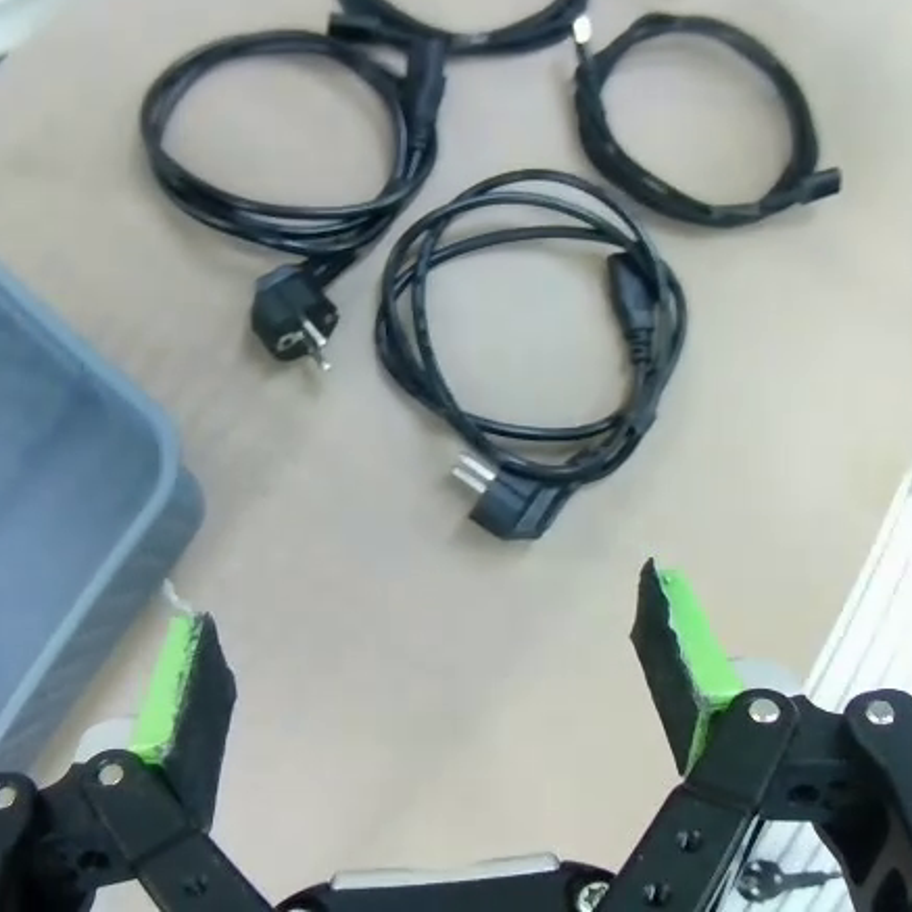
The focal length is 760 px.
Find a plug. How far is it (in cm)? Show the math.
Location: (297, 318)
Edge pixels: (285, 360), (303, 268)
Apparent size = √((303 - 285)² + (360 - 268)²) = 94 px
True size ≈ 4.5 cm
Depth = focal length × true size / apparent size = 760 × 4.5 / 94 = 36.4 cm
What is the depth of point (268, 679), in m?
0.333
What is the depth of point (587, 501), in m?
0.373
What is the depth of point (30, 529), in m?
0.327
